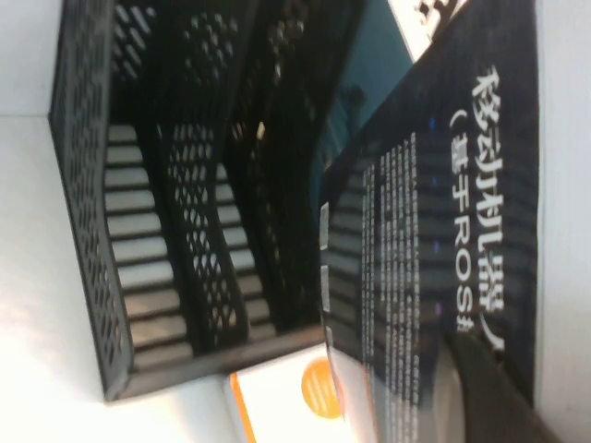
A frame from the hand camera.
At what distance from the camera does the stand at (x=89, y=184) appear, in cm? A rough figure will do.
38
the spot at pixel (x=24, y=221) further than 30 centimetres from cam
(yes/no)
Yes
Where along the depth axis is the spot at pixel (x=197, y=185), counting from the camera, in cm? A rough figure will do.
43
